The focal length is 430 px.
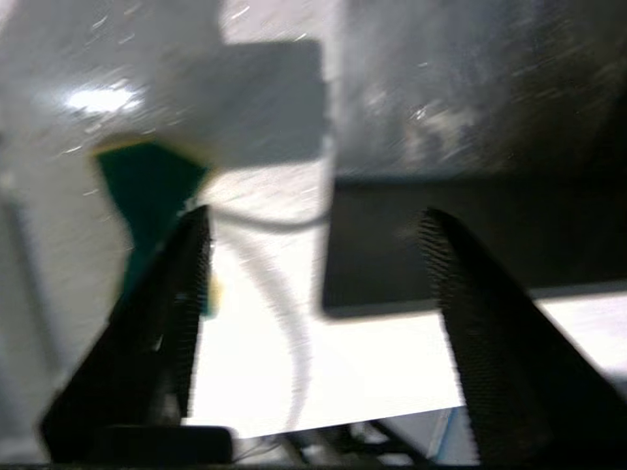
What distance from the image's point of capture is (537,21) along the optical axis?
18.26 inches

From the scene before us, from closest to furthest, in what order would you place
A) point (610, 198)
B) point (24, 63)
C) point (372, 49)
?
1. point (24, 63)
2. point (372, 49)
3. point (610, 198)

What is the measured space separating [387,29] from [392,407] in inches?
13.55

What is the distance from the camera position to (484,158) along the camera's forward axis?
0.510m

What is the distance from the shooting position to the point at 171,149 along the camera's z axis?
19.8 centimetres

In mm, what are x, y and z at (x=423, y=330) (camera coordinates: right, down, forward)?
(75, 66, 299)

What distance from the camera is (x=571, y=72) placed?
500 millimetres

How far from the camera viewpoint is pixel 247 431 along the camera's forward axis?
295 millimetres

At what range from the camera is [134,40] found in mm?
176

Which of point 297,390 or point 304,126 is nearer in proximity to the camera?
point 304,126

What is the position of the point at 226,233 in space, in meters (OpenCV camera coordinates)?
(-0.047, -0.001, 0.228)

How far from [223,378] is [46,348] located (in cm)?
10.7

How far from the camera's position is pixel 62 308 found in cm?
22.0

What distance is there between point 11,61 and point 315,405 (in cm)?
27.0

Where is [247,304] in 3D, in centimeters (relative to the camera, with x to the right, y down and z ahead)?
(-4.0, 4.2, 25.2)

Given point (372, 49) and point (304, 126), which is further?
point (372, 49)

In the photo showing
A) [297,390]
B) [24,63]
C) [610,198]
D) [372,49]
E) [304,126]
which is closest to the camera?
[24,63]

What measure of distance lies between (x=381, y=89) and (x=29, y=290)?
36.4 centimetres

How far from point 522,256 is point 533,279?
0.120 ft

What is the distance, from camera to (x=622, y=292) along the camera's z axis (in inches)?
13.52

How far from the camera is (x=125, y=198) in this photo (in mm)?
172

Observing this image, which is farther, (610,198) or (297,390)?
(610,198)

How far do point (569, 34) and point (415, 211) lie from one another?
0.877 feet
